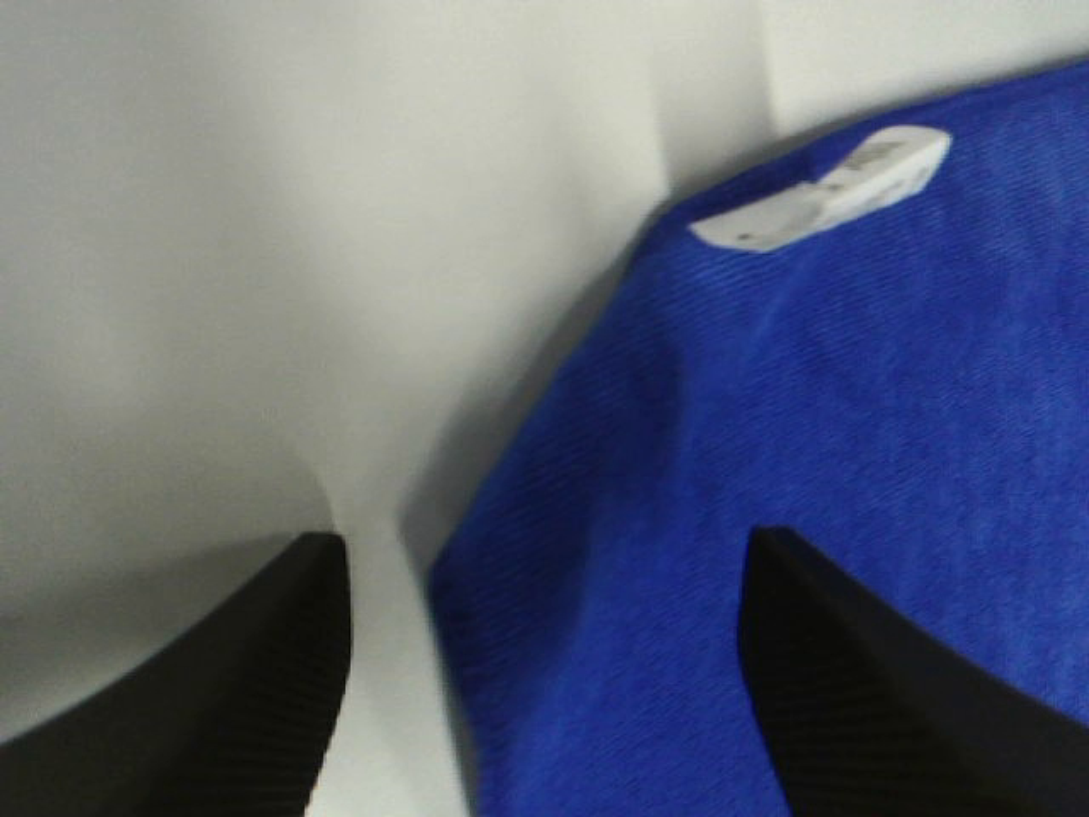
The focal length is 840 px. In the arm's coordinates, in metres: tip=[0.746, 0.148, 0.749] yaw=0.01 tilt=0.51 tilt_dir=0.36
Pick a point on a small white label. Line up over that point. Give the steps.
Small white label: pixel (897, 160)
Going straight down, the gripper lands at: (531, 584)
Offset right in the picture ~ 0.050 m
Offset up in the picture ~ 0.062 m
Picture right, in the arm's axes = (cos(yaw), sin(yaw)) = (cos(0.01), sin(0.01)) = (1.000, 0.010)
Picture up, in the arm's axes = (-sin(yaw), cos(yaw)) = (-0.010, 1.000)
Move = offset right * picture right + offset up * picture up = 0.050 * (1.000, 0.010) + 0.062 * (-0.010, 1.000) = (0.049, 0.062) m
Target = tip + move = (0.746, 0.148) + (0.049, 0.062) = (0.795, 0.210) m
Length of the move = sqrt(0.049**2 + 0.062**2) = 0.079 m
Lined up to begin with (within 0.02 m)? 0.079 >= 0.02, so no
